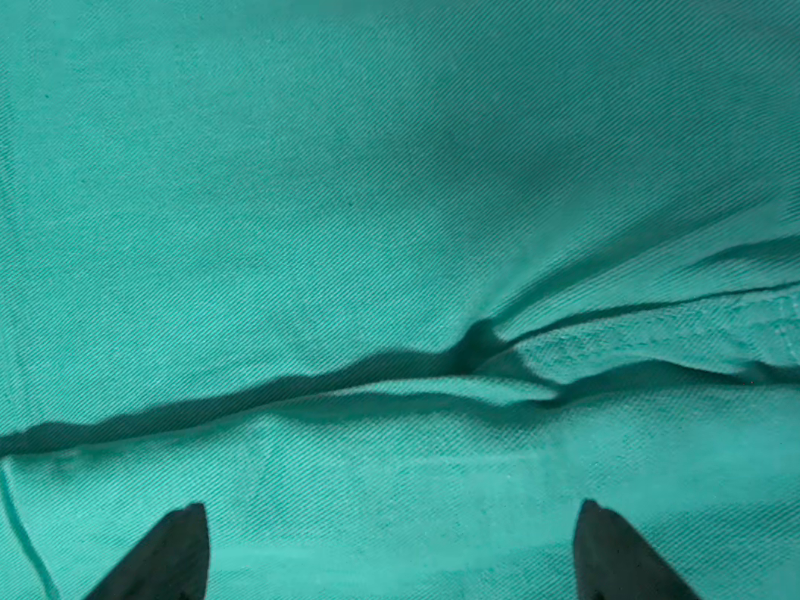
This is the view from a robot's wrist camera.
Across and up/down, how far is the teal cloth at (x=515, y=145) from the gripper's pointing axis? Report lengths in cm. 4.6 right, then 3.2 up
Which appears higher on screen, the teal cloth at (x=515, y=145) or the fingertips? the teal cloth at (x=515, y=145)
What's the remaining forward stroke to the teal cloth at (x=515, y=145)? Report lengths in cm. 11.8
